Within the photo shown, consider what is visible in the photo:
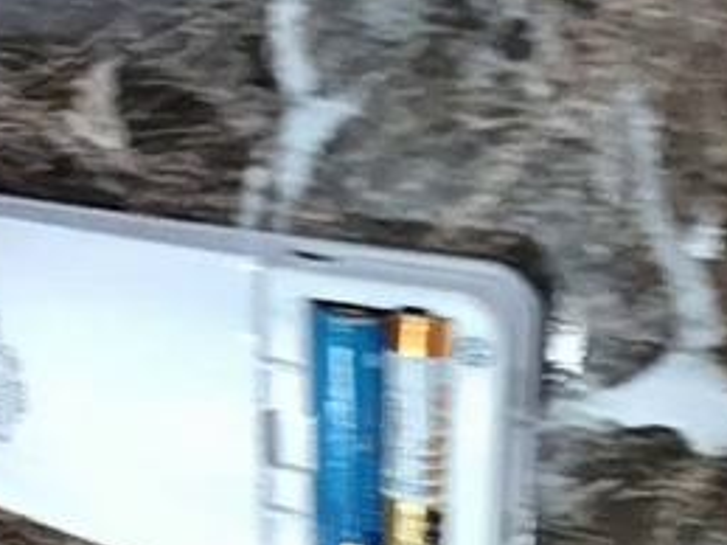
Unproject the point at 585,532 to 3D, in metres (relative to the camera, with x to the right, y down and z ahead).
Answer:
(0.032, 0.039, 0.138)

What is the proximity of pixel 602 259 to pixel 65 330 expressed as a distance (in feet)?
0.271

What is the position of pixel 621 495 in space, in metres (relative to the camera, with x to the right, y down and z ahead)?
(0.037, 0.033, 0.134)

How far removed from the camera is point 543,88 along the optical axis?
0.124 meters

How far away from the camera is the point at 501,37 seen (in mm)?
125

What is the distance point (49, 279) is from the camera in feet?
0.482

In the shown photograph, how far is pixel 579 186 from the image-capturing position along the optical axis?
125mm

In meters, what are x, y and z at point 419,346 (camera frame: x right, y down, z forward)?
(0.007, 0.010, 0.127)

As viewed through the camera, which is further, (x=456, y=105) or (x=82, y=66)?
(x=82, y=66)

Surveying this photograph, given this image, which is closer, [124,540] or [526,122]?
[526,122]

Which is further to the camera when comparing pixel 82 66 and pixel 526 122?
pixel 82 66

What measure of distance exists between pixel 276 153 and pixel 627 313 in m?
0.057

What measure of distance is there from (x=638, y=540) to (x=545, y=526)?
14 mm

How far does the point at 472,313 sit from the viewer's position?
4.84 inches

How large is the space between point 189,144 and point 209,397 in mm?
40

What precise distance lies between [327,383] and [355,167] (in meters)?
0.031

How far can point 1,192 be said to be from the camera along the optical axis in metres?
0.170

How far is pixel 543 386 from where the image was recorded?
135mm

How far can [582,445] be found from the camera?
0.443 feet

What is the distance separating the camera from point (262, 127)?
0.470ft
